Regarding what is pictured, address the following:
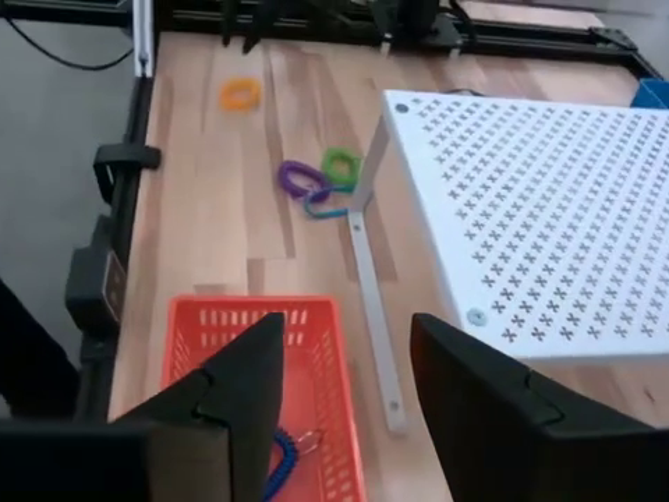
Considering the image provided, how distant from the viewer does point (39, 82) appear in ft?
5.887

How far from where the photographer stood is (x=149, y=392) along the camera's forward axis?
0.308 m

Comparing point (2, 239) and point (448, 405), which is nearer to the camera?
point (448, 405)

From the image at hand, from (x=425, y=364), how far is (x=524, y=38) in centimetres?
79.9

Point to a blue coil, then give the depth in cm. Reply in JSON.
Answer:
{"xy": [285, 460], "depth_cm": 29.0}

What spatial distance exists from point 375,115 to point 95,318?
1.300 ft

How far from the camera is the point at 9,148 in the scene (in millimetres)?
1550

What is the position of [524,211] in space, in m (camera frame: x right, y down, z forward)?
(0.118, -0.025, 0.290)

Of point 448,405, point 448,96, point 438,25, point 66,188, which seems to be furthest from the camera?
point 66,188

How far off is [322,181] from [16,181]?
1474mm

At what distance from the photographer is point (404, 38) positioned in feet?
2.138

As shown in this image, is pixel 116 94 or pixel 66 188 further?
pixel 116 94

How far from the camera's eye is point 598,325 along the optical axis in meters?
0.245

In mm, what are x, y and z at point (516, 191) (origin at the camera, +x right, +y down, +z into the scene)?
(117, -38, 301)

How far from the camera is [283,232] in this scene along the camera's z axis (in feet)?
1.379

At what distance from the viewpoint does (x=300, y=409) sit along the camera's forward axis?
0.319 metres

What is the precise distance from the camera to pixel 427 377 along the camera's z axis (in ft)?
0.312

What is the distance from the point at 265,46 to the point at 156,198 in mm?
309

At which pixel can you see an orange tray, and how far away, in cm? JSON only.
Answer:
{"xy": [303, 385], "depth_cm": 33.0}
